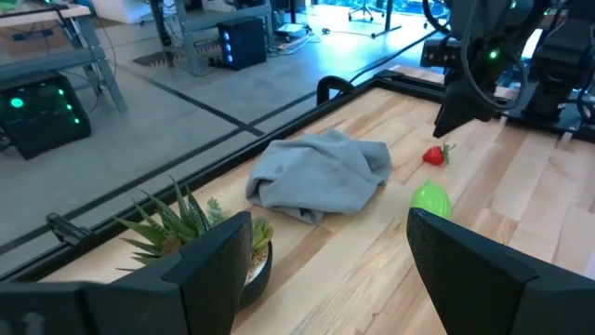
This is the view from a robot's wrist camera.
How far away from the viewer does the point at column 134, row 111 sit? Around 2.783m.
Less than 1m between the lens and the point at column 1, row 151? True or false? False.
